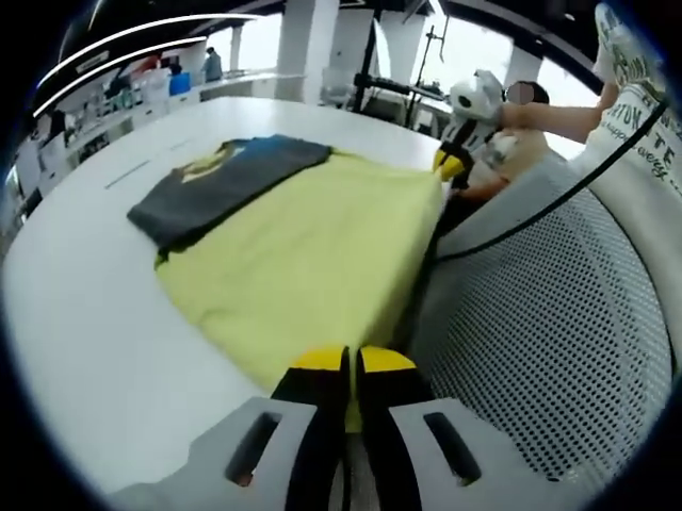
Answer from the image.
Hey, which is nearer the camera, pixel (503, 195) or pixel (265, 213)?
pixel (503, 195)
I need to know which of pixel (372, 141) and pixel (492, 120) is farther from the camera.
pixel (372, 141)
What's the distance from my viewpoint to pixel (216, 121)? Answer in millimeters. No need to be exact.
499 millimetres
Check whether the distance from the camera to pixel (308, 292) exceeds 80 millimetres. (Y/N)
Y
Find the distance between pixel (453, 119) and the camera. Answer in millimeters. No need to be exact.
305 millimetres
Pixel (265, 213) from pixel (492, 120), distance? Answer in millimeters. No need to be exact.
343 millimetres
